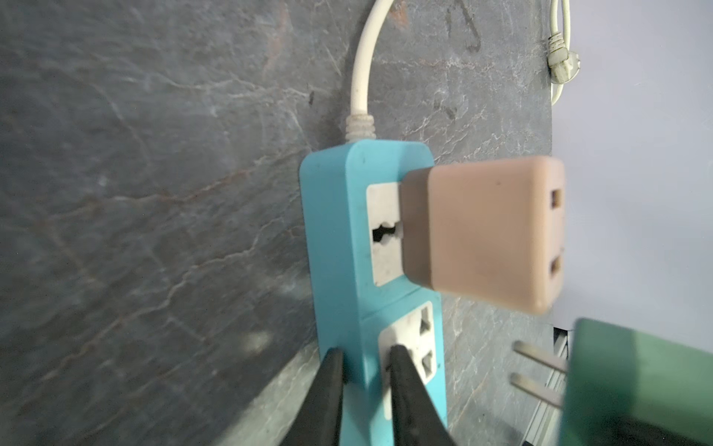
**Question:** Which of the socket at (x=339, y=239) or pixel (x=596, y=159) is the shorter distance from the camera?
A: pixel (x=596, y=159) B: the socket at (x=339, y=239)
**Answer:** B: the socket at (x=339, y=239)

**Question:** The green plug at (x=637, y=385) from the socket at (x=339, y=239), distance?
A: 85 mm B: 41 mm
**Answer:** A: 85 mm

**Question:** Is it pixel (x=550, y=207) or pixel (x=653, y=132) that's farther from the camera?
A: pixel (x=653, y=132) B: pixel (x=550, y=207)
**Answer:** A: pixel (x=653, y=132)

